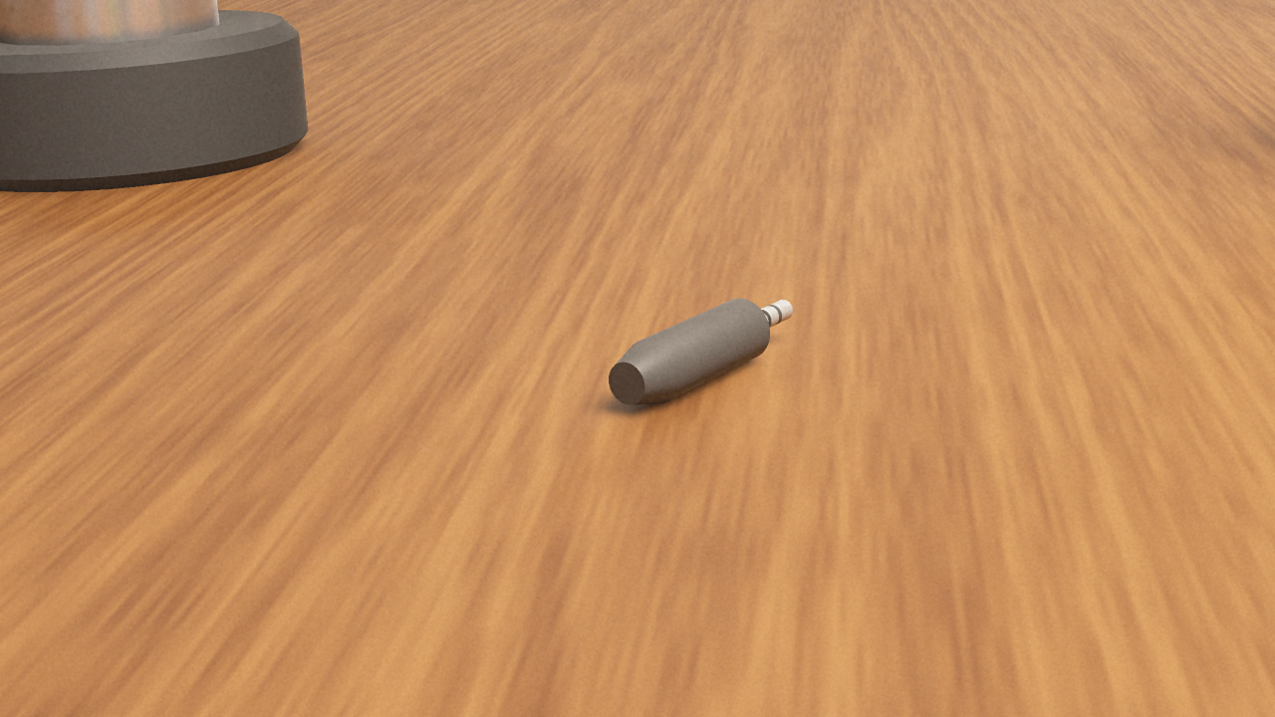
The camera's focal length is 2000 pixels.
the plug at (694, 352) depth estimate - 31 cm
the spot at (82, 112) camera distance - 50 cm
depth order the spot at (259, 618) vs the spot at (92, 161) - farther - The spot at (92, 161)
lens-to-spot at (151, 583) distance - 25 cm
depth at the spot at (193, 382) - 34 cm
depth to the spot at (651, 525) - 26 cm
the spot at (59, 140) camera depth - 50 cm
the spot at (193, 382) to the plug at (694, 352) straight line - 9 cm
